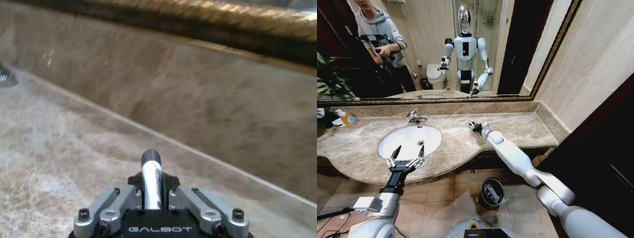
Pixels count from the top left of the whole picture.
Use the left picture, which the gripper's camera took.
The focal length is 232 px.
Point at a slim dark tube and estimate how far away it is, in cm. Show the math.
Location: (151, 183)
Opposite edges: (142, 180), (162, 178)
Apparent size = √((162 - 142)² + (180 - 178)²) = 20 px
Physical size ≈ 1.7 cm
Depth = focal length × physical size / apparent size = 232 × 1.7 / 20 = 19.7 cm
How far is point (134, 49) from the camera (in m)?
0.40
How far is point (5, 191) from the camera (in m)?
0.27
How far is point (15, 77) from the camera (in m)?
0.53
